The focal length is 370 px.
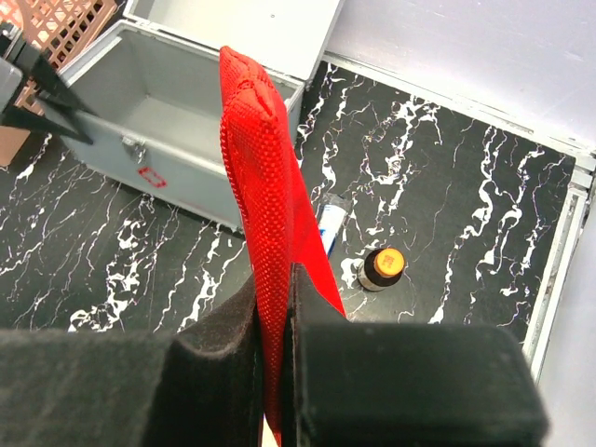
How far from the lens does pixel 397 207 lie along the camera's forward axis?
51.0 cm

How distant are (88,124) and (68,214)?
0.181 meters

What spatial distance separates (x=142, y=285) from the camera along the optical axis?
18.92 inches

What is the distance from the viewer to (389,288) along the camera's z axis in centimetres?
47.9

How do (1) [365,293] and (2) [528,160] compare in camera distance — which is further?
(2) [528,160]

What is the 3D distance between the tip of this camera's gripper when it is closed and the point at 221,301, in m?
0.348

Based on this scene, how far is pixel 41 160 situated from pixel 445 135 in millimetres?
596

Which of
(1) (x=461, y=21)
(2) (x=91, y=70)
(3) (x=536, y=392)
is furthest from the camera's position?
(1) (x=461, y=21)

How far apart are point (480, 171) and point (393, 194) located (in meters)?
0.132

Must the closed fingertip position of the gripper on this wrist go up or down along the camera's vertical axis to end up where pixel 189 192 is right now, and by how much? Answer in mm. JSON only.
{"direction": "up", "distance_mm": 58}

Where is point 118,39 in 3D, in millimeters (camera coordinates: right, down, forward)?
(-224, -233, 450)

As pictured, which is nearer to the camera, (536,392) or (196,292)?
(536,392)

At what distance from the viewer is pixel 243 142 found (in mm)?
76

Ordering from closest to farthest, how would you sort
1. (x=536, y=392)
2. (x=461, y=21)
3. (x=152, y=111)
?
1. (x=536, y=392)
2. (x=461, y=21)
3. (x=152, y=111)

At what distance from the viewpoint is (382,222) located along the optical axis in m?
0.504

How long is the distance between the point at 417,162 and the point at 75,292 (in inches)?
19.73

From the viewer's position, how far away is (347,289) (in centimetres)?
47.9

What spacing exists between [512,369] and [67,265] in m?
0.564

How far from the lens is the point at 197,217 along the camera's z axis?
0.506m

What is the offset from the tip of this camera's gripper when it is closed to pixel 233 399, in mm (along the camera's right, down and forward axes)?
(-2, 10, -92)

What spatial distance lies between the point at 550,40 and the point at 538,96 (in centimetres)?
9.0

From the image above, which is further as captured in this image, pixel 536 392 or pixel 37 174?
pixel 37 174

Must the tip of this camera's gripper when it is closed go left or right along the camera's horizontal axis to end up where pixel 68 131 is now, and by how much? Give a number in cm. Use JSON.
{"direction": "left", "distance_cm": 23.6}

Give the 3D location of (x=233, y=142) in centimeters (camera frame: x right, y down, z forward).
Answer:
(-1.4, -1.8, 7.9)

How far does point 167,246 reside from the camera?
49.5 centimetres

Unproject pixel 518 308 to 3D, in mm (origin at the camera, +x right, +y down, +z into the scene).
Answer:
(285, 106, 471)

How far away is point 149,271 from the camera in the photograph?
486 millimetres
